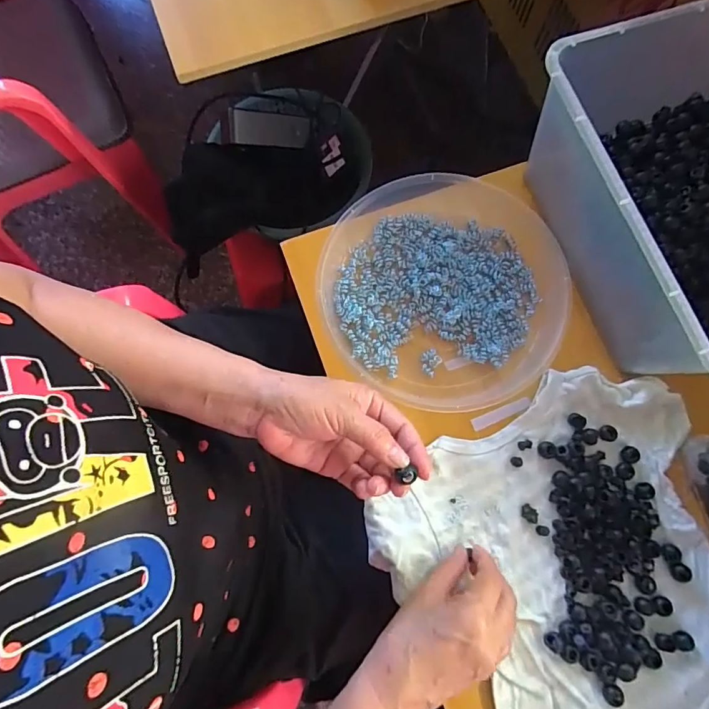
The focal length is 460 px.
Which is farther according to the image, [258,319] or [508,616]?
[258,319]

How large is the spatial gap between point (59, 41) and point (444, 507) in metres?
0.934

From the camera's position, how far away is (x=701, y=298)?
1.428 feet

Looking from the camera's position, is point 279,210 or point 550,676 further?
point 279,210

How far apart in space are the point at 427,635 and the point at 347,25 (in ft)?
1.914

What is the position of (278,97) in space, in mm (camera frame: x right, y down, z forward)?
(-115, -396, 699)

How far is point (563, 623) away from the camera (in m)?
0.397

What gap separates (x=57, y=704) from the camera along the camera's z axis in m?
0.206

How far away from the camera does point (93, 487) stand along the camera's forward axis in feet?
0.815

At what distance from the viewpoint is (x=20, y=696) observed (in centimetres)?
19.4

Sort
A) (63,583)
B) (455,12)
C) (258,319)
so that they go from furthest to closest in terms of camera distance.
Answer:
1. (455,12)
2. (258,319)
3. (63,583)

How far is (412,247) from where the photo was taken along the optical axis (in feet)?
1.541

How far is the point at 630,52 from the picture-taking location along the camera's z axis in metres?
0.395

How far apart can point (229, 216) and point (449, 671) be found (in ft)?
1.861

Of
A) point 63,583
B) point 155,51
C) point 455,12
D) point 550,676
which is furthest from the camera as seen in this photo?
point 155,51

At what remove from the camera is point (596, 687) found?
388mm

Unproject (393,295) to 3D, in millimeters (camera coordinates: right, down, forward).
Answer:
(40, -60, 458)

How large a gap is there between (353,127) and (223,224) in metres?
0.240

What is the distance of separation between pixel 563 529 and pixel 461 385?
15.4 cm

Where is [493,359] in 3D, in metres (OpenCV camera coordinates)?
(0.135, 0.004, 0.444)

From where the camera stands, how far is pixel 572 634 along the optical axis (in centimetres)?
39.0

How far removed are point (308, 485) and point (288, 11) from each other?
508 millimetres
